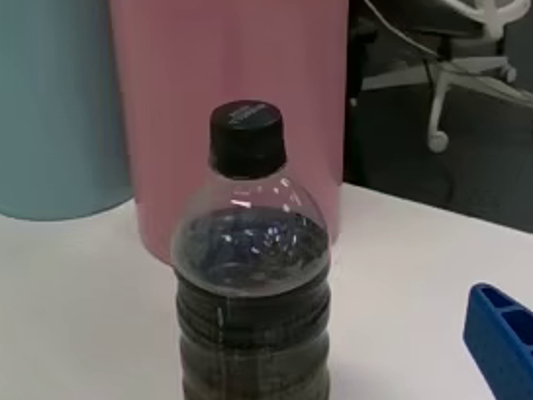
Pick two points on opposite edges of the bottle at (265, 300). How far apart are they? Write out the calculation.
Actual size ≈ 6.5 cm
Edge pixels: (177, 300), (330, 300)
Size in the image = 330 - 177 = 153 px
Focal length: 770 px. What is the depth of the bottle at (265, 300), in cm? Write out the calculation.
Depth = focal length · actual size / size in the image = 770 · 6.5 / 153 = 32.7 cm
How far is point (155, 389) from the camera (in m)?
0.424
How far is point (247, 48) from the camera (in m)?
0.441
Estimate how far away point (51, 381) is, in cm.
43.5
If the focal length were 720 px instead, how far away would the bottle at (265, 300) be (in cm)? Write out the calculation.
Depth = focal length · actual size / size in the image = 720 · 6.5 / 153 = 30.6 cm
